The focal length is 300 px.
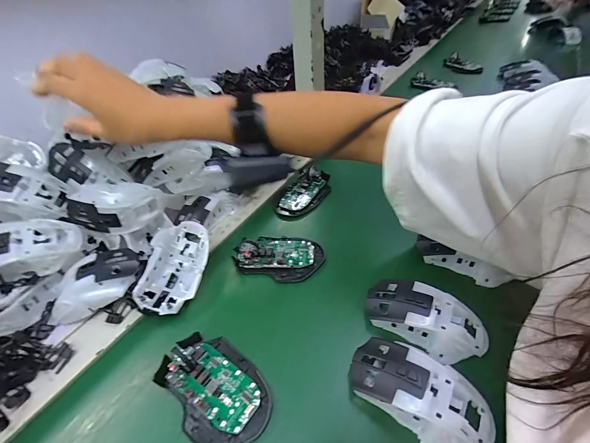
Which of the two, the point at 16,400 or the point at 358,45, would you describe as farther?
the point at 358,45

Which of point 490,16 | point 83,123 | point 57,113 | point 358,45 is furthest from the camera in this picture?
point 490,16

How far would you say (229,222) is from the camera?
0.454 meters

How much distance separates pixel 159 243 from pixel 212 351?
0.483ft

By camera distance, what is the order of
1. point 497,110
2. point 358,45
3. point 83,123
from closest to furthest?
point 497,110 < point 83,123 < point 358,45

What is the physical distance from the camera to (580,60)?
0.911 m

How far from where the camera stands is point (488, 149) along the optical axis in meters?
0.231

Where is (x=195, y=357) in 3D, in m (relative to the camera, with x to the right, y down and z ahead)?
(-0.098, 0.133, 0.294)

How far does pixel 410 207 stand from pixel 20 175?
461 mm

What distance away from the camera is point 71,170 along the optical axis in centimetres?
40.7

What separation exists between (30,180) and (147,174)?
131 millimetres

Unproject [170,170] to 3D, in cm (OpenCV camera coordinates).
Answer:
(-17.7, -7.3, 42.7)

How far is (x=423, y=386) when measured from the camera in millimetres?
238

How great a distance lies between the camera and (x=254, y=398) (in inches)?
10.51

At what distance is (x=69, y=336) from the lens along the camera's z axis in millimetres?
334

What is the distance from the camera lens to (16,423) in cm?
27.5

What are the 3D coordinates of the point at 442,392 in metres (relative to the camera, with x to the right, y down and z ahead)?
(0.118, 0.137, 0.241)

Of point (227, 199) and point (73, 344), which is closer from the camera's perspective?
point (73, 344)

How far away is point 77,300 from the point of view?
329mm

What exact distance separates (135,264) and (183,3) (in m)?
0.696

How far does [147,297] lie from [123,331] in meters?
0.045

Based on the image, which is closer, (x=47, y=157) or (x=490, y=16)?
(x=47, y=157)

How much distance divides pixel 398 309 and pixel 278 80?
2.236 feet
